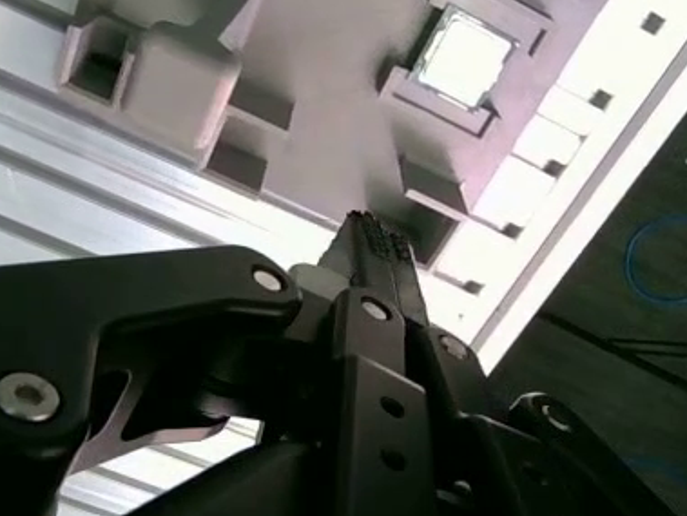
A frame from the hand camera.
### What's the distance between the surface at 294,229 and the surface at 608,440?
54.5 inches.

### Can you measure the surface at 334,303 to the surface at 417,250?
9.7 inches.

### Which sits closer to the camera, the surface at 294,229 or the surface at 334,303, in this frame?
The surface at 334,303.

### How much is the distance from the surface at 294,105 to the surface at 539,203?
5.6 inches.

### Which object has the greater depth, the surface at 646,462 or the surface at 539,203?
The surface at 646,462.

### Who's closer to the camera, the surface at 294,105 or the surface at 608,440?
The surface at 294,105.

